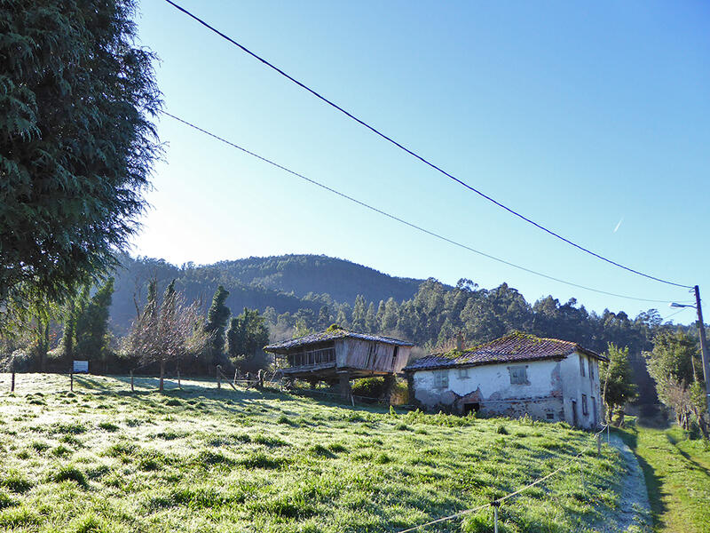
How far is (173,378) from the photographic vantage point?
43281 millimetres

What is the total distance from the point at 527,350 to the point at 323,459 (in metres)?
25.3

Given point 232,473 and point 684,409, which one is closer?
point 232,473

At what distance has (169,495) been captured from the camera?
7785 mm

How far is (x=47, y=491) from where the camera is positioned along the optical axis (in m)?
7.61

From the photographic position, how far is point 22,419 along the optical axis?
562 inches

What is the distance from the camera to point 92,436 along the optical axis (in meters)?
12.0

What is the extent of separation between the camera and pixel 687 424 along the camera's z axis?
133 ft

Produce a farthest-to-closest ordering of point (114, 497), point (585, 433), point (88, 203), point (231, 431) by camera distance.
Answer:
point (585, 433)
point (231, 431)
point (88, 203)
point (114, 497)

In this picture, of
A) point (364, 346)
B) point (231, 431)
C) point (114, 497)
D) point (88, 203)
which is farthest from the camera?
point (364, 346)

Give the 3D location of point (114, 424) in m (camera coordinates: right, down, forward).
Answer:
(-6.83, 4.48, 13.98)

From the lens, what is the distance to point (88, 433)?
12477mm

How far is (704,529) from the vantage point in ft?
33.7

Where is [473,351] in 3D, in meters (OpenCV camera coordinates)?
(8.93, 6.39, 37.03)

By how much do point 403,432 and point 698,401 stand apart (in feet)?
110

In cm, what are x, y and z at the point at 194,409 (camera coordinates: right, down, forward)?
(-670, 596, 2055)

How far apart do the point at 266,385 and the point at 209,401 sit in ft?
45.0

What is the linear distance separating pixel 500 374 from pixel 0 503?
30.5 meters

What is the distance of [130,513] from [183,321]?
37980mm

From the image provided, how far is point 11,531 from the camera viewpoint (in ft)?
19.9

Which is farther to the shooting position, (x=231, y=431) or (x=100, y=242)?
(x=231, y=431)

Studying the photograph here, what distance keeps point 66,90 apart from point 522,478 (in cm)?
1278

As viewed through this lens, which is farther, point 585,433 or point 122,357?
point 122,357
